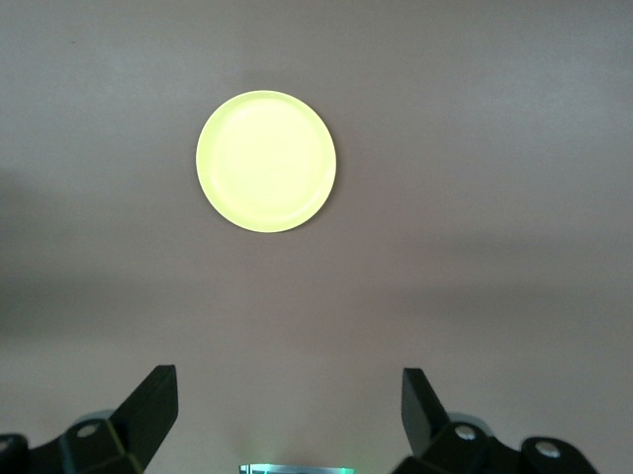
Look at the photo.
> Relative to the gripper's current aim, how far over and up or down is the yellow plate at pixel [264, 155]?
Adjust 6 cm to the left and 13 cm up.
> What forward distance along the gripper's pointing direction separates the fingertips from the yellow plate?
Roughly 36 cm ahead of the tips.
